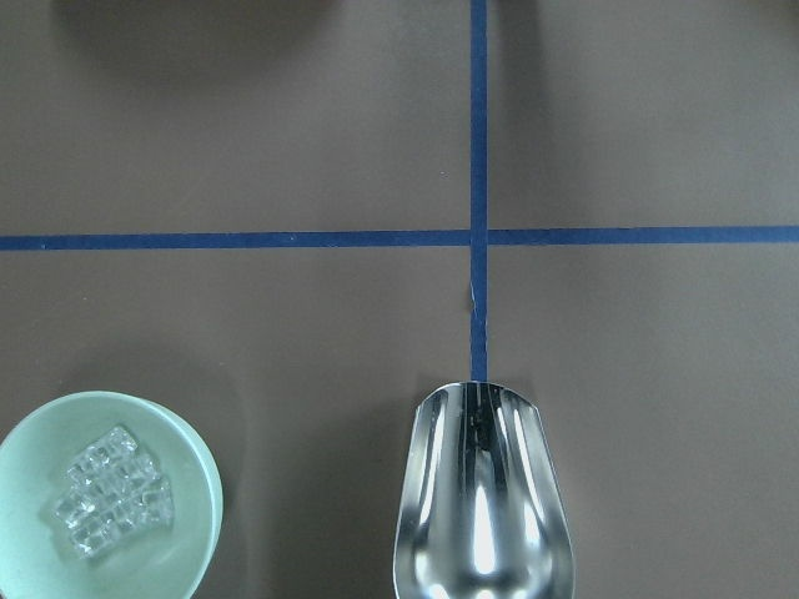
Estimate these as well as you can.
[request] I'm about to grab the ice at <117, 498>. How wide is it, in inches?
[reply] 2.6
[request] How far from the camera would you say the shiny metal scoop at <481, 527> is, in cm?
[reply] 32.2
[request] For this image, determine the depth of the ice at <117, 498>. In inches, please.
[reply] 14.1
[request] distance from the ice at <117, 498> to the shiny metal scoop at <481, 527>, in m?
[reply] 0.224
